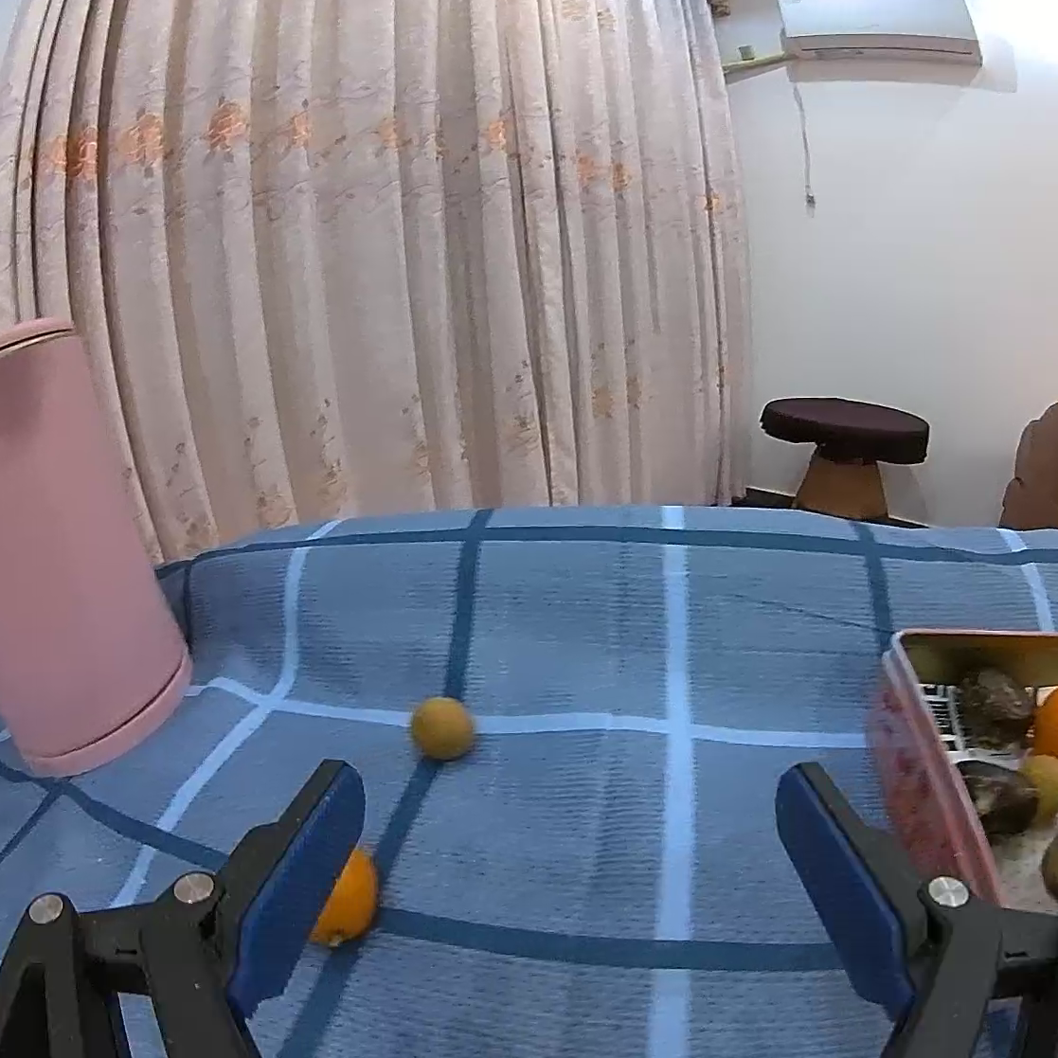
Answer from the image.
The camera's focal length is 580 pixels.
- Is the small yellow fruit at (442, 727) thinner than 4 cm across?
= yes
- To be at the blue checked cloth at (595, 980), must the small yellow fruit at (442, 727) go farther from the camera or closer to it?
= closer
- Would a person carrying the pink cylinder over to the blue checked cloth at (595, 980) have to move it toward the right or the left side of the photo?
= right
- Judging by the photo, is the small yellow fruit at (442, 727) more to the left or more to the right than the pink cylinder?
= right
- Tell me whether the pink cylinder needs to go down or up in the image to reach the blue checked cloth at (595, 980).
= down
